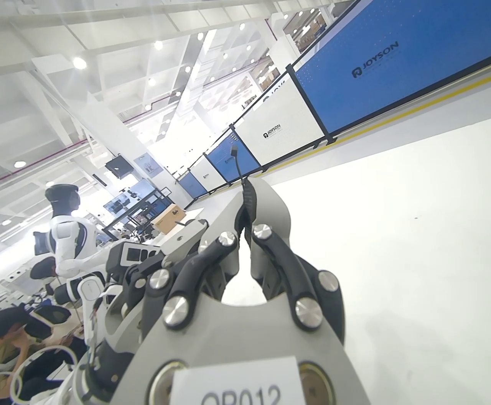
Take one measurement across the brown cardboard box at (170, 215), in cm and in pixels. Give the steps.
True span ≈ 26.1 cm
Edges: (157, 228), (179, 208)
Apparent span = sqrt((179 - 157)^2 + (228 - 208)^2) = 30 px
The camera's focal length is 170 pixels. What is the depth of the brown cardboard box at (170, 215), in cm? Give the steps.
Depth = focal length * true span / apparent span = 170 * 26.1 / 30 = 147.9 cm
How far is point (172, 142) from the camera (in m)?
6.568
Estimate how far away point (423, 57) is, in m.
1.431
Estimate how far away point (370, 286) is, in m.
0.208
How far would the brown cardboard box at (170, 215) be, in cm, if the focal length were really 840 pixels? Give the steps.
Depth = focal length * true span / apparent span = 840 * 26.1 / 30 = 730.8 cm
